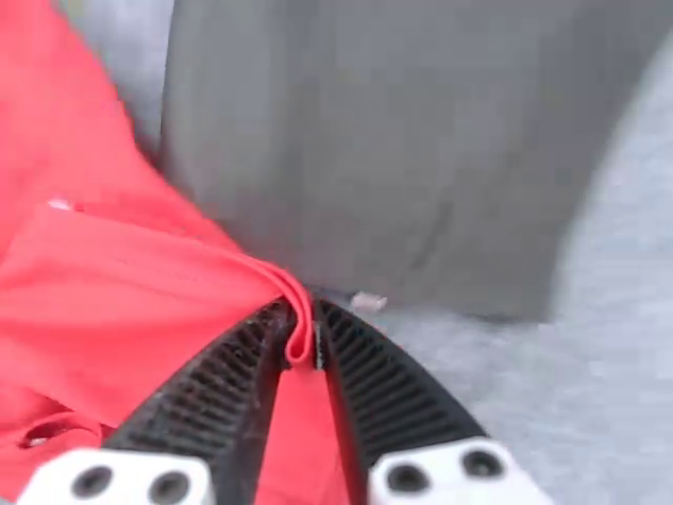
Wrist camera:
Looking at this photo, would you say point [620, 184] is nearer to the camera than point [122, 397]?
No

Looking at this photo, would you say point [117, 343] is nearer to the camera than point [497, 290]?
Yes

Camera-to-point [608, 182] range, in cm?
It's 23.2 cm away.

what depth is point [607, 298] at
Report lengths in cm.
It's 24.6 cm away.

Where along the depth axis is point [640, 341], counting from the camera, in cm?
I'd estimate 25.7 cm.

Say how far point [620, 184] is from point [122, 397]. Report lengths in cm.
Roughly 23.7 cm.

